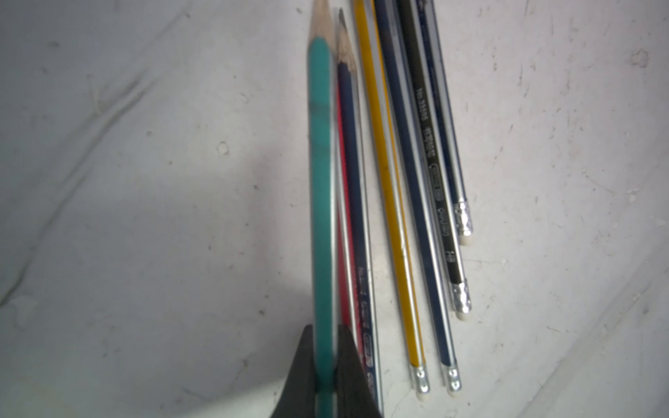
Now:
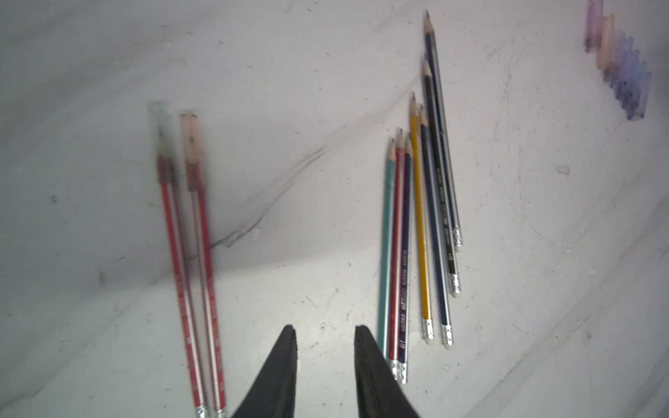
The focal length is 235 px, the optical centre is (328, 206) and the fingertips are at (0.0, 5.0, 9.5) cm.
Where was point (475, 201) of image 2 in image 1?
[491, 144]
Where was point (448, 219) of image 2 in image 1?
[445, 191]
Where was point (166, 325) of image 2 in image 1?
out of view
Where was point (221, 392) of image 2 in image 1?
out of view
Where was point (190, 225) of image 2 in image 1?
out of view
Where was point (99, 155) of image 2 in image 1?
out of view
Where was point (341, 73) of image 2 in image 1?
out of view
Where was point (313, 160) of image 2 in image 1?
[122, 111]
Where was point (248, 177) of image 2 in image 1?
out of view
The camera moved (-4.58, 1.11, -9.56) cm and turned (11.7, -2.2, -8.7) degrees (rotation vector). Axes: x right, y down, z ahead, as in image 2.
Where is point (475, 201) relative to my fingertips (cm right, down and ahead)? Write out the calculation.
Same point in image 1: (491, 144)
Lens distortion: small
Corrected for the turn = (491, 144) rotated by (-11.7, 2.2, 8.7) degrees = (505, 218)
Disparity in x = 505 - 475 = 30 px
Pixels from centre = 505 - 328 = 177 px
Depth = (focal length * move right - pixels from centre * move ahead) / disparity = (235 * (-4.58) - 177 * (-9.56)) / 30 = (-1076.3 - (-1692.12)) / 30 = 615.82 / 30 = 20.5 cm
Right of the camera = (x - centre x) * depth / focal length = (475 - 328) * 20.5 / 235 = 12.8 cm
Down from the camera = (y - centre y) * depth / focal length = (201 - 206) * 20.5 / 235 = -0.4 cm
Offset = (right, down, depth) - fingertips = (12.8, -0.4, 20.5) - (0.0, 5.0, 9.5) = (12.8, -5.4, 11.0) cm
Between the fingers? no
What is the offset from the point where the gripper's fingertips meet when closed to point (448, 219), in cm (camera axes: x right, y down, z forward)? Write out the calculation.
Same point in image 1: (445, 191)
Lens distortion: small
Corrected for the turn = (445, 191) rotated by (-11.7, 2.2, 8.7) degrees = (456, 259)
Disparity in y = 259 - 219 = 40 px
Pixels from centre = 259 - 206 = 53 px
Depth = (focal length * move down - pixels from centre * move ahead) / disparity = (235 * 1.11 - 53 * (-9.56)) / 40 = (260.85 - (-506.68)) / 40 = 767.53 / 40 = 19.2 cm
Right of the camera = (x - centre x) * depth / focal length = (448 - 328) * 19.2 / 235 = 9.8 cm
Down from the camera = (y - centre y) * depth / focal length = (219 - 206) * 19.2 / 235 = 1.1 cm
Offset = (right, down, depth) - fingertips = (9.8, 1.1, 19.2) - (0.0, 5.0, 9.5) = (9.8, -3.9, 9.7) cm
Between the fingers? no
